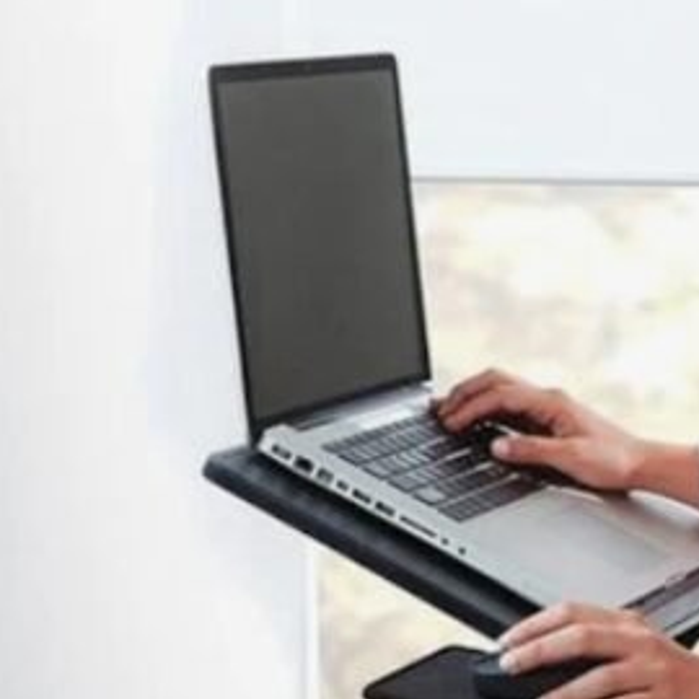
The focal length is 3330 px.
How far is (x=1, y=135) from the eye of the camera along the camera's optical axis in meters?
2.96

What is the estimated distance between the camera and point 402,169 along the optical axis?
8.10ft

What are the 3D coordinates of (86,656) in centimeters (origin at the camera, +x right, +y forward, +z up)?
(-25, 320, -29)

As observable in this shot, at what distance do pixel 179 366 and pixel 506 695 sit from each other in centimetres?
151

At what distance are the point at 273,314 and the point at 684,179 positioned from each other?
1426 mm

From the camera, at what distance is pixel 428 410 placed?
7.79 ft

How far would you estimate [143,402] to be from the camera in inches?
132

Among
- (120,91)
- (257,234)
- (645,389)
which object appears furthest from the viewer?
(645,389)

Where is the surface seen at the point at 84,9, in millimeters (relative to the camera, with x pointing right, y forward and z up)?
(-251, 3166, 322)

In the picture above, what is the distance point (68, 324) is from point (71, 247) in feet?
0.24

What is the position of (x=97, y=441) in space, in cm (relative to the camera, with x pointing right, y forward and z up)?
(-24, 323, -9)

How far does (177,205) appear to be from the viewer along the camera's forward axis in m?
3.43

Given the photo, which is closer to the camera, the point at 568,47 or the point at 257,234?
the point at 257,234

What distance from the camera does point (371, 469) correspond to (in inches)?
85.0

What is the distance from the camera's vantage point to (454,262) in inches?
159

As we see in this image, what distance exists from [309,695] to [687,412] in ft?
2.02

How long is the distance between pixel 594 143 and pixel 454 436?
128cm

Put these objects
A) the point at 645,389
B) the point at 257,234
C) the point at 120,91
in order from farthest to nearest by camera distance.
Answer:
the point at 645,389 > the point at 120,91 > the point at 257,234

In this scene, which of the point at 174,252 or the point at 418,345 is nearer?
the point at 418,345

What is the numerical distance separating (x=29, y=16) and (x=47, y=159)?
138 mm

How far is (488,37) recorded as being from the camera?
142 inches

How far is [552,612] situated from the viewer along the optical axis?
1.94 meters
